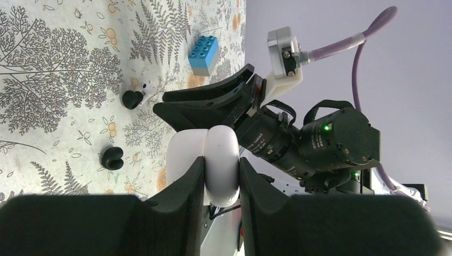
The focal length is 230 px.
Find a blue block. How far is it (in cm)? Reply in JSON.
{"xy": [201, 60], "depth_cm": 38.3}
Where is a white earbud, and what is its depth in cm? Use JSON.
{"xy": [148, 90], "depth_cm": 29.9}
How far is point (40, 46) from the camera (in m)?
0.171
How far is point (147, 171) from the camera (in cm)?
32.2
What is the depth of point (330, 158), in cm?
22.3
